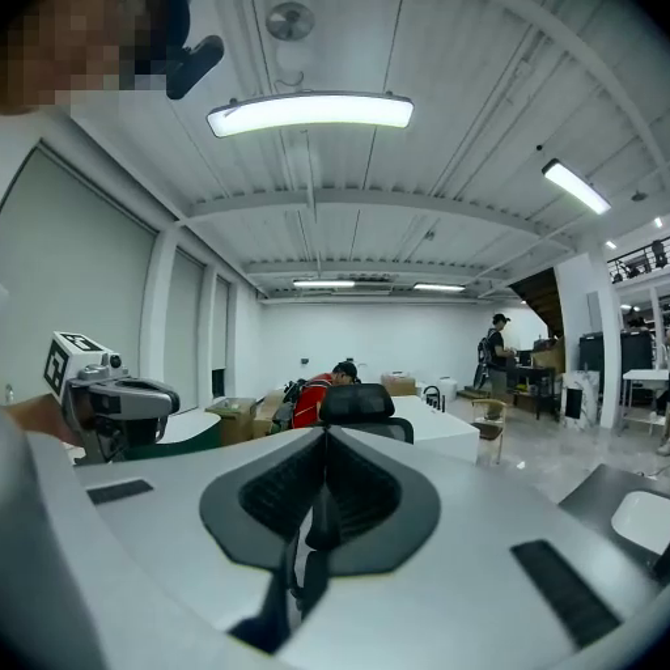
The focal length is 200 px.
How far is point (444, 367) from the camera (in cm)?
486.0
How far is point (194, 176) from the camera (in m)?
1.434
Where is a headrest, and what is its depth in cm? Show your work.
Location: (355, 403)
Opposite edges: (321, 406), (391, 400)
Span in pixels = √((391 - 321)² + (406 - 400)²) = 70 px
True span ≈ 34.0 cm
Depth = focal length × true span / span in pixels = 200 × 34.0 / 70 = 97.1 cm
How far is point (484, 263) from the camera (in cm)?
334.5
